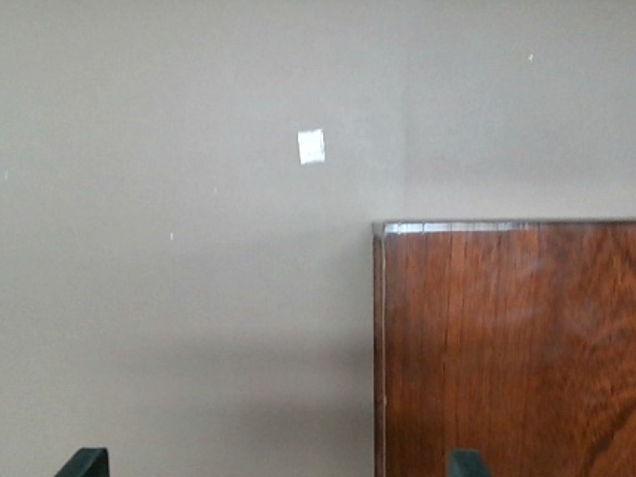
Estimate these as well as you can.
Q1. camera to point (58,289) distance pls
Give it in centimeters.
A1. I'd say 58.4 centimeters.

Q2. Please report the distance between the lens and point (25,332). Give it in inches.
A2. It's 23.1 inches away.

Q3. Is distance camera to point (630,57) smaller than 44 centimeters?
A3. no

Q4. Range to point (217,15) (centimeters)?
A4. Approximately 56.7 centimeters.

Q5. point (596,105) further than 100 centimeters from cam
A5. no

